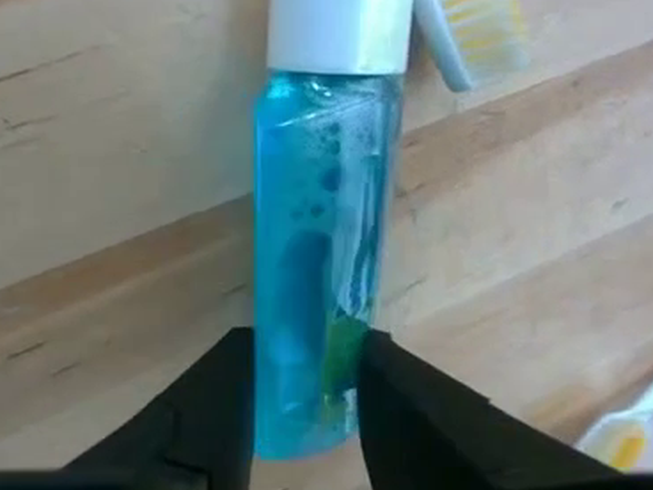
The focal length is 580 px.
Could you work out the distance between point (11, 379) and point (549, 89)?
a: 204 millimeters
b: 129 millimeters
b
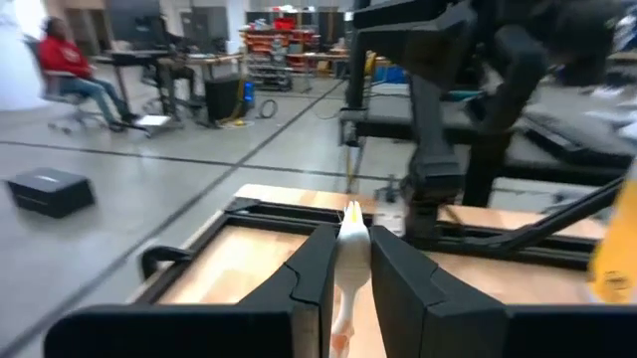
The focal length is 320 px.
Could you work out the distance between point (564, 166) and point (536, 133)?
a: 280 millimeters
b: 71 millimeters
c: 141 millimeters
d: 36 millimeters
c
